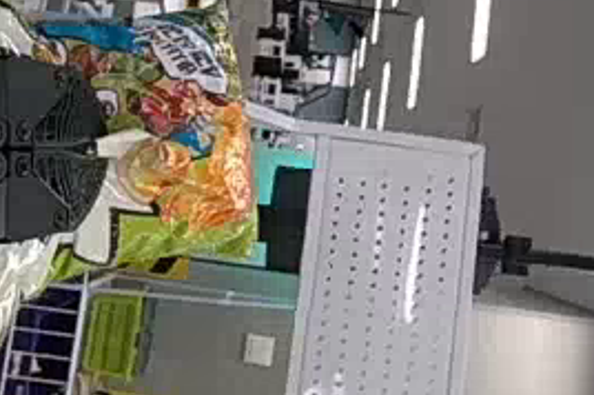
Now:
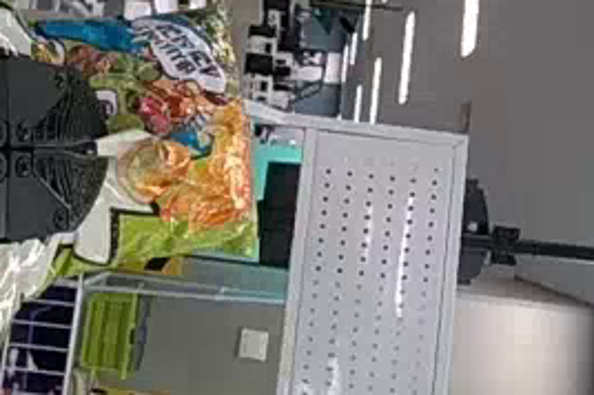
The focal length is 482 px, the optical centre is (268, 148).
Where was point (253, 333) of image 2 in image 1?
[259, 339]
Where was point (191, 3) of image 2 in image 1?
[200, 5]
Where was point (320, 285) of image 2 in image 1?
[331, 295]
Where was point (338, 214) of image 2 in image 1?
[349, 224]
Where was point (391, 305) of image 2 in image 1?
[404, 316]
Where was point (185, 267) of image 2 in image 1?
[190, 271]
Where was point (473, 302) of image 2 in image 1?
[482, 312]
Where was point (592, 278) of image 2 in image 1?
out of view
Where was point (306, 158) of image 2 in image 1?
[319, 167]
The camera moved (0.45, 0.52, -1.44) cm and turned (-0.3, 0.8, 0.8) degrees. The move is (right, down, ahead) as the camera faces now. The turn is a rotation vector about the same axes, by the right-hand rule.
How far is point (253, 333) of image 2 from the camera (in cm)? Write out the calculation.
Match in image 1: (259, 339)
Lens distortion: small
Corrected for the turn = (259, 339) rotated by (0.3, -0.8, -0.8) degrees = (255, 336)
Shift in y = 336 - 333 = 3 px, too small to triangulate
Depth: about 215.3 cm
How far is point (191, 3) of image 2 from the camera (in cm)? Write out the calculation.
Match in image 1: (200, 5)
Lens distortion: small
Corrected for the turn = (200, 5) rotated by (0.3, -0.8, -0.8) degrees = (191, 3)
Shift in x = 191 - 191 = 0 px, too small to triangulate
Depth: about 179.1 cm
